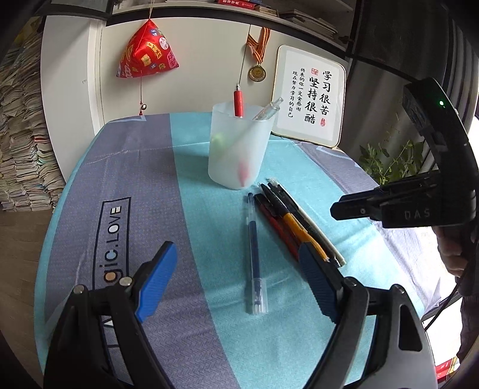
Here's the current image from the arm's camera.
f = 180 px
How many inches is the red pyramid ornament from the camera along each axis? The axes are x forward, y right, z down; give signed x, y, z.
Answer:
(13.0, -9.5, -14.6)
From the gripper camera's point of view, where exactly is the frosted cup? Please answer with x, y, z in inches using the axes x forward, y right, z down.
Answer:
(7.5, -0.1, -2.3)
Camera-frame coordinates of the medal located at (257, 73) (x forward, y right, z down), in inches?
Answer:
(22.6, 2.4, -17.8)
